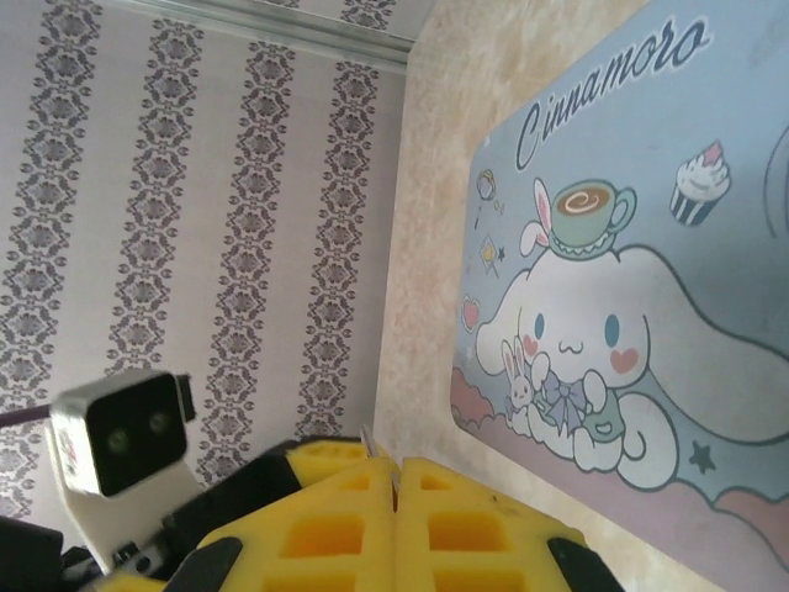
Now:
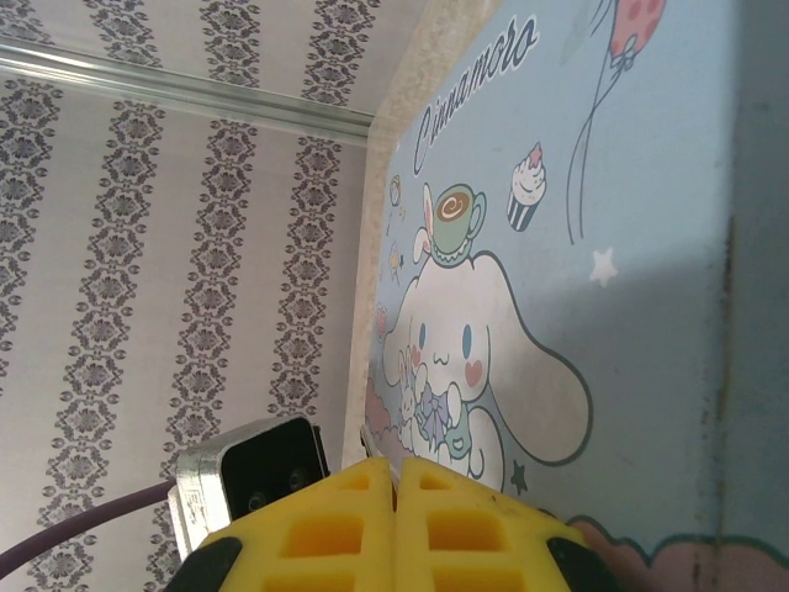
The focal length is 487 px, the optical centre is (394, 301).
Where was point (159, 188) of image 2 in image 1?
[200, 110]
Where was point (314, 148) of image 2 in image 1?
[352, 74]
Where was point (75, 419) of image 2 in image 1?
[127, 333]
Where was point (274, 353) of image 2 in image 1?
[312, 277]
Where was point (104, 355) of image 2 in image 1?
[151, 274]
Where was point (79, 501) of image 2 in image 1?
hidden
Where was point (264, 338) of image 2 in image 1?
[302, 262]
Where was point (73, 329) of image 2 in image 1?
[122, 248]
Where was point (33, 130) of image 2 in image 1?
[76, 47]
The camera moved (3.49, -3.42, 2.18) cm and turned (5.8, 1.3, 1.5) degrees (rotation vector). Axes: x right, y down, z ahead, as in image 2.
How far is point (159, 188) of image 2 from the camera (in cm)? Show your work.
In image 1: (200, 110)
Lens distortion: small
Without the rotation = (200, 110) rotated by (-5.8, -1.3, -1.5) degrees = (190, 168)
Disparity in x = 190 - 159 = 31 px
Pixels from centre = 190 - 394 = -204 px
Depth = (focal length * move right - pixels from centre * move ahead) / disparity = (487 * 3.49 - (-204) * 2.18) / 31 = (1699.63 - (-444.72)) / 31 = 2144.35 / 31 = 69.2 cm
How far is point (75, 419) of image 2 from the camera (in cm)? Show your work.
In image 1: (127, 333)
Lens distortion: small
Without the rotation = (127, 333) rotated by (-5.8, -1.3, -1.5) degrees = (111, 391)
Disparity in x = 111 - 75 = 36 px
Pixels from centre = 111 - 394 = -283 px
Depth = (focal length * move right - pixels from centre * move ahead) / disparity = (487 * 3.49 - (-283) * 2.18) / 36 = (1699.63 - (-616.94)) / 36 = 2316.57 / 36 = 64.3 cm
